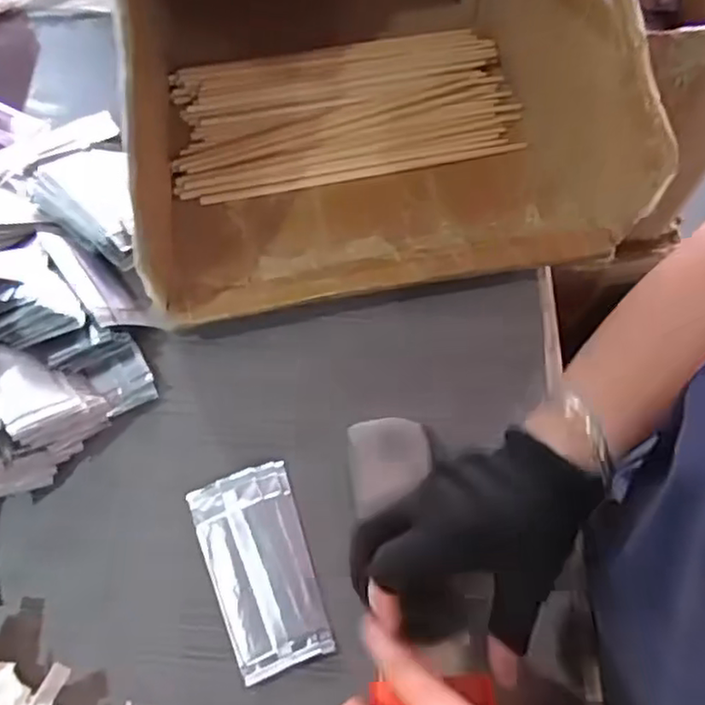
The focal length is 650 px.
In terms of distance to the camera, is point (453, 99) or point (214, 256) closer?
point (214, 256)

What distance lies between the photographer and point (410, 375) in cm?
50.9

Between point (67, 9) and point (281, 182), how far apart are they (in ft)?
1.346

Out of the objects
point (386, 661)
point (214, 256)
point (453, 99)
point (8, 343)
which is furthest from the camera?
point (453, 99)

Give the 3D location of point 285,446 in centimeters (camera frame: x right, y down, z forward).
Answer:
(-5.0, 6.7, 47.6)

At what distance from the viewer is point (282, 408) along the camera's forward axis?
19.32 inches

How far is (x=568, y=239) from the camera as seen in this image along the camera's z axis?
527 mm

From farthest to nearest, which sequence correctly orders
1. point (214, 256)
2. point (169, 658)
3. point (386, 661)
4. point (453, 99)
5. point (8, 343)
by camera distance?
1. point (453, 99)
2. point (214, 256)
3. point (8, 343)
4. point (169, 658)
5. point (386, 661)

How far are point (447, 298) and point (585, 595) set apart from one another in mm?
234

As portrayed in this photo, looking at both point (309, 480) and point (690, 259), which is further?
point (309, 480)

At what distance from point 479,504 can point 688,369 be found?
0.140m

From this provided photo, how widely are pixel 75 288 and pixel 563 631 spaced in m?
0.415

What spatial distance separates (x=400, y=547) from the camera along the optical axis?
0.354m

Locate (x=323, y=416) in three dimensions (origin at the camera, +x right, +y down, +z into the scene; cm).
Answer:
(-2.3, 4.6, 48.9)

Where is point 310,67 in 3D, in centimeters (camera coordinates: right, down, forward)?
(-4.2, -28.0, 62.1)

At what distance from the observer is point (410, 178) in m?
0.578

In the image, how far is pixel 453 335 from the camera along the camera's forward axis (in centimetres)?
53.1

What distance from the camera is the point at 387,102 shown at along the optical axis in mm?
612

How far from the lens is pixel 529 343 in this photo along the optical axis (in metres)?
0.534

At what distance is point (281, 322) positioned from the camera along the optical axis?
52.4 cm

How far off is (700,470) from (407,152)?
1.269ft

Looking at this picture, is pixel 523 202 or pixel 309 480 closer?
pixel 309 480

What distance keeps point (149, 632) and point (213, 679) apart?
0.164 feet
